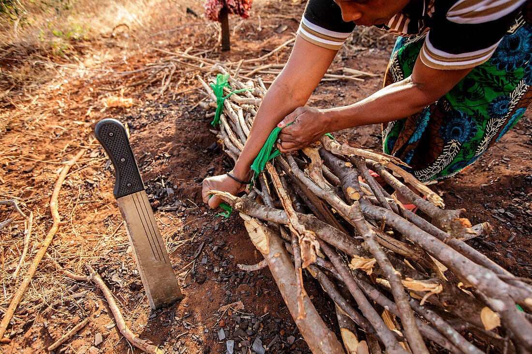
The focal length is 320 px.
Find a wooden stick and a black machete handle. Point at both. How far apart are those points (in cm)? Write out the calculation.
Wooden stick: pixel (288, 288), depth ≈ 50.0 cm
Black machete handle: pixel (120, 156), depth ≈ 54.9 cm
Difference in the image plane ≈ 35.2 cm
Depth difference = 54.9 − 50.0 = 4.9 cm
Total distance = √(difference in the image plane² + depth difference²) = √(35.2² + 4.9²) = 35.5 cm
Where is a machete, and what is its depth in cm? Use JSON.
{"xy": [139, 217], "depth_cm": 56.9}
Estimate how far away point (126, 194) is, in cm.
55.8
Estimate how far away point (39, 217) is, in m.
0.783
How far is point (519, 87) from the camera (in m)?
0.619
